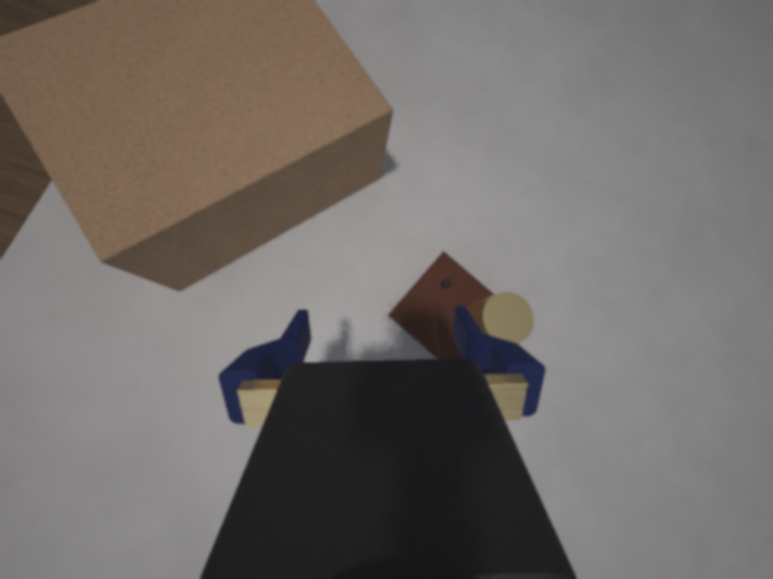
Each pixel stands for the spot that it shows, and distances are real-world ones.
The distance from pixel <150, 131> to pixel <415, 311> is 0.212 m.
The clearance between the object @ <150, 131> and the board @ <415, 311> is 0.087 m.
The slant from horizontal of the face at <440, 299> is 0°.
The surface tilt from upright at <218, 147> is 90°.
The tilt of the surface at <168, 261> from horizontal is 90°.
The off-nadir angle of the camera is 13°.
